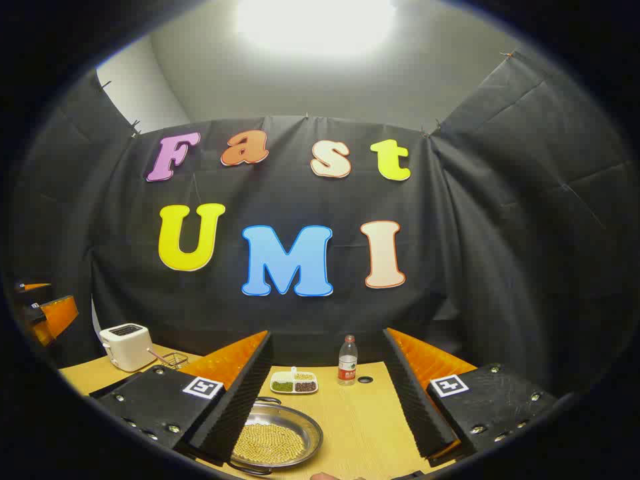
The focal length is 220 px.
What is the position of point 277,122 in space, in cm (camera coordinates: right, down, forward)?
(-23.1, -71.9, 97.4)

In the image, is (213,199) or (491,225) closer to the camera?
(491,225)

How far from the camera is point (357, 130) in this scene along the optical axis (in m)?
1.052

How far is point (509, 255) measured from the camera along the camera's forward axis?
0.548 metres

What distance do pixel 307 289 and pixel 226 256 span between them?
0.352 metres

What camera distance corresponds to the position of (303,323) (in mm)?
772

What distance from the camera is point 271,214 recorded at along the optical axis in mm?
850

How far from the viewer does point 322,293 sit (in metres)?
0.797

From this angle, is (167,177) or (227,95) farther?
(227,95)

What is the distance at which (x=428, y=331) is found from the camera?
0.779m

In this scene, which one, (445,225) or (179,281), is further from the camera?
(445,225)

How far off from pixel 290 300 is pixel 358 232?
0.413 m

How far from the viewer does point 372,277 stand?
0.820 m

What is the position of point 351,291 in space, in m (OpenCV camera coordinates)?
(0.124, 0.230, 0.811)

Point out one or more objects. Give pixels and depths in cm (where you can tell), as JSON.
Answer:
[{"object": "small loop handle", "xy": [270, 400], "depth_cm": 46.4}, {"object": "divided dish", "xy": [294, 382], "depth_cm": 57.5}, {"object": "bottle", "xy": [347, 360], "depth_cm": 58.4}, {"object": "wire rack", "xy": [173, 360]}, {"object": "toaster", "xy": [127, 345]}, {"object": "pot", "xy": [277, 437]}]

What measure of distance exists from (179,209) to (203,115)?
211.3 centimetres

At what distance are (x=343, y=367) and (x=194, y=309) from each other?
633mm

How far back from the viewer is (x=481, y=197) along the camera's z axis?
71.1 cm
